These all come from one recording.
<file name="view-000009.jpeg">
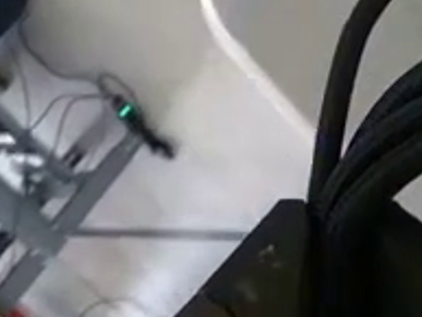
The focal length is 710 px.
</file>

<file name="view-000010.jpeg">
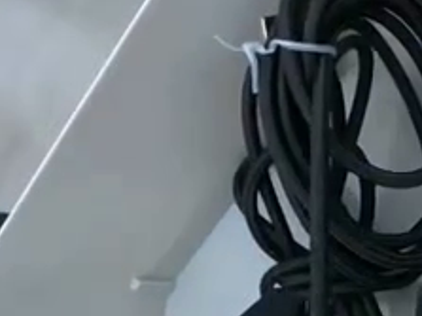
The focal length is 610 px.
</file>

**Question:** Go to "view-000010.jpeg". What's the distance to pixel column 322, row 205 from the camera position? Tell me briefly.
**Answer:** Roughly 0.15 metres.

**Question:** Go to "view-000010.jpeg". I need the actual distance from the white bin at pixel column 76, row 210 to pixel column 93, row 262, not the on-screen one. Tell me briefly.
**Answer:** approx 0.02 metres

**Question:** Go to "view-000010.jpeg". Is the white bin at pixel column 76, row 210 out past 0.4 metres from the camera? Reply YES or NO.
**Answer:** NO

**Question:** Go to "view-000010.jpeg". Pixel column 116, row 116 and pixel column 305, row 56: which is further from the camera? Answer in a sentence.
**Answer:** The more distant is pixel column 116, row 116.

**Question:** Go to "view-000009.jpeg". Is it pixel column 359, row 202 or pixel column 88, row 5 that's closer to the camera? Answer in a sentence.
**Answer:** That would be pixel column 359, row 202.

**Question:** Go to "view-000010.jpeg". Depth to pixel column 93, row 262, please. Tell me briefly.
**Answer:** 0.20 metres, roughly.

